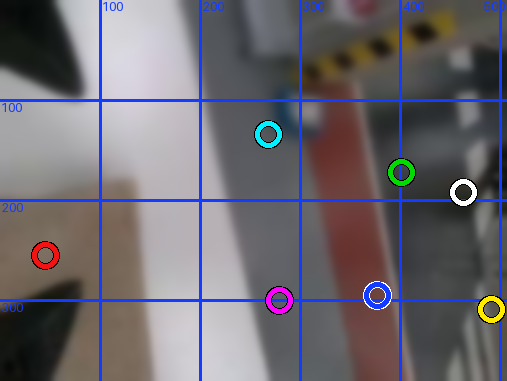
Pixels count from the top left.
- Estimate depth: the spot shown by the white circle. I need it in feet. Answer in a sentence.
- The picture puts the spot shown by the white circle at a depth of 17.3 feet.
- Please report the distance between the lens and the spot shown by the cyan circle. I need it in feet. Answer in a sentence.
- Looking through the camera, the spot shown by the cyan circle is about 5.9 feet away.
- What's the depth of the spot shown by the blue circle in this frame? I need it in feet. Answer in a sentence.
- The spot shown by the blue circle appears at a camera distance of 8.7 feet.
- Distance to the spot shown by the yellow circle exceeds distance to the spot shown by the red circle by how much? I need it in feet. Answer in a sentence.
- From the viewpoint, the spot shown by the yellow circle is farther than the spot shown by the red circle by approximately 18.1 feet.
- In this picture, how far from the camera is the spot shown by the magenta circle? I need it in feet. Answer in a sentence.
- The spot shown by the magenta circle lies at roughly 5.7 feet from the camera.
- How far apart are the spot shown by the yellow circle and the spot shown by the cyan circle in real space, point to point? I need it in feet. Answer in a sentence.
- distance from the spot shown by the yellow circle to the spot shown by the cyan circle is roughly 19.0 feet
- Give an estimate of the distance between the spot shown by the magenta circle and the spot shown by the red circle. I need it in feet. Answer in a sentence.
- The spot shown by the magenta circle and the spot shown by the red circle sit about 5.3 feet from each other.
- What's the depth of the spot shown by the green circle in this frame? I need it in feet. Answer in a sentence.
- Along the camera's viewing axis, the spot shown by the green circle is 11.0 feet out.
